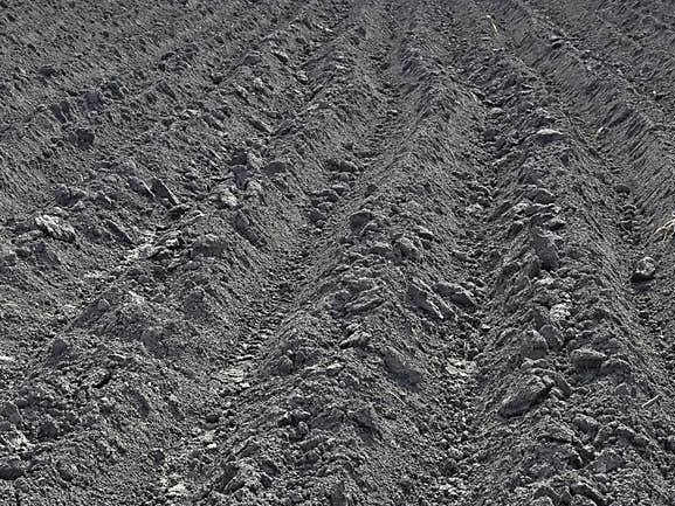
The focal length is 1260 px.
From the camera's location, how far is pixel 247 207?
8815 mm

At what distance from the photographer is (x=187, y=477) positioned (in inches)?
224

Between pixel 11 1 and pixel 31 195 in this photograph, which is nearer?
pixel 31 195

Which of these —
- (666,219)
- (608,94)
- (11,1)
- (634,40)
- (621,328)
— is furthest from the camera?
(11,1)

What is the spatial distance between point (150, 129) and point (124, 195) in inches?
78.5

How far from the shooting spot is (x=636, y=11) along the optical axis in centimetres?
1823

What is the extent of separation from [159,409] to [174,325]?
2.96 feet

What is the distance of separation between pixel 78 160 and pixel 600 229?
174 inches

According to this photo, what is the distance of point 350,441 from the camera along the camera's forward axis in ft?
18.5

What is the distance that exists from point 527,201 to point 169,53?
716 cm

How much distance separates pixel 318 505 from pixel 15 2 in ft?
49.4

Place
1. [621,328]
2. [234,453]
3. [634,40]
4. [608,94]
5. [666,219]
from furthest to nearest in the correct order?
[634,40]
[608,94]
[666,219]
[621,328]
[234,453]

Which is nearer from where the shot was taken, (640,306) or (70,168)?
(640,306)

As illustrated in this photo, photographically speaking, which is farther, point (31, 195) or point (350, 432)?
point (31, 195)

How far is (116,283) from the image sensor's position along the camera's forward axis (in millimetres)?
7535

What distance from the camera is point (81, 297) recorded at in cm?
767

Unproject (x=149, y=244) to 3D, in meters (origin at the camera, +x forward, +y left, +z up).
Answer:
(8.53, 1.28, 0.06)

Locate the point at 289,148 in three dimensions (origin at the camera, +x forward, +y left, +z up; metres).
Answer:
(10.35, 0.40, 0.86)

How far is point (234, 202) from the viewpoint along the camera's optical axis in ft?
29.4

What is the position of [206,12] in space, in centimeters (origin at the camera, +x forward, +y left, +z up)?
(1839, 192, 353)

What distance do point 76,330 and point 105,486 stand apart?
162 cm

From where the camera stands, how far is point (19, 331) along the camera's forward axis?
23.2 ft

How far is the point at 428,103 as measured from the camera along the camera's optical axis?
1203 centimetres
